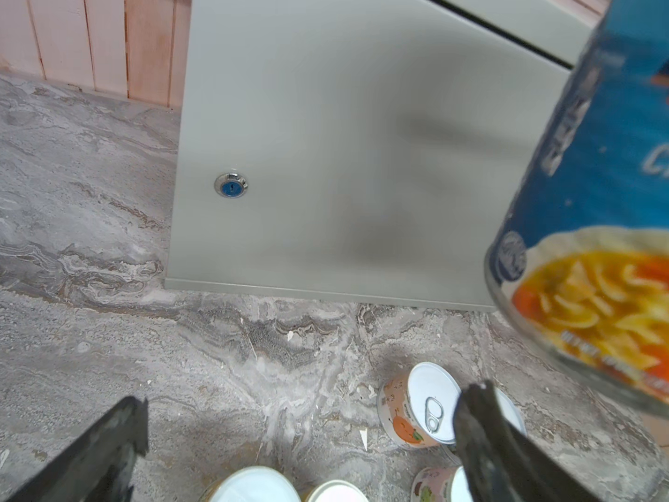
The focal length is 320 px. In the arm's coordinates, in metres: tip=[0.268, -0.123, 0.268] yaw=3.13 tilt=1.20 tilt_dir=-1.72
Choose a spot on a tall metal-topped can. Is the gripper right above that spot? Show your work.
Tall metal-topped can: pixel (620, 268)
Spot straight below the gripper: (194, 485)
Offset right in the picture ≈ 0.060 m
Offset up in the picture ≈ 0.019 m
Picture right, in the arm's axes = (cos(yaw), sin(yaw)) = (cos(3.13), sin(3.13)) = (-1.000, 0.012)
Picture up, in the arm's axes = (-sin(yaw), cos(yaw)) = (-0.012, -1.000)
Move = offset right * picture right + offset up * picture up = 0.060 * (-1.000, 0.012) + 0.019 * (-0.012, -1.000) = (-0.060, -0.018) m
New position = tip + move = (0.268, -0.123) + (-0.060, -0.018) = (0.208, -0.141) m
Length of the move = sqrt((-0.060)^2 + (-0.018)^2) = 0.063 m
Lined up (within 0.02 m)? 0.063 >= 0.02, so no
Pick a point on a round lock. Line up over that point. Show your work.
Round lock: pixel (229, 184)
Spot straight below the gripper: (194, 485)
Offset right in the picture ≈ -0.026 m (measured parallel to the ground, though from here the point appears right of the landing spot)
Offset up in the picture ≈ 0.167 m
Picture right, in the arm's axes = (cos(yaw), sin(yaw)) = (cos(3.13), sin(3.13)) = (-1.000, 0.012)
Picture up, in the arm's axes = (-sin(yaw), cos(yaw)) = (-0.012, -1.000)
Move = offset right * picture right + offset up * picture up = -0.026 * (-1.000, 0.012) + 0.167 * (-0.012, -1.000) = (0.024, -0.167) m
New position = tip + move = (0.268, -0.123) + (0.024, -0.167) = (0.292, -0.290) m
Length of the move = sqrt(0.024^2 + (-0.167)^2) = 0.169 m
Lined up before the move (within 0.02 m)? 0.169 >= 0.02, so no
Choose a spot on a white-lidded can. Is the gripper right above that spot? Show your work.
White-lidded can: pixel (419, 397)
Spot straight below the gripper: (194, 485)
Offset right in the picture ≈ 0.214 m
Offset up in the picture ≈ 0.068 m
Picture right, in the arm's axes = (cos(yaw), sin(yaw)) = (cos(3.13), sin(3.13)) = (-1.000, 0.012)
Picture up, in the arm's axes = (-sin(yaw), cos(yaw)) = (-0.012, -1.000)
Move = offset right * picture right + offset up * picture up = 0.214 * (-1.000, 0.012) + 0.068 * (-0.012, -1.000) = (-0.215, -0.065) m
New position = tip + move = (0.268, -0.123) + (-0.215, -0.065) = (0.053, -0.188) m
Length of the move = sqrt((-0.215)^2 + (-0.065)^2) = 0.225 m
Lined up (within 0.02 m)? 0.225 >= 0.02, so no
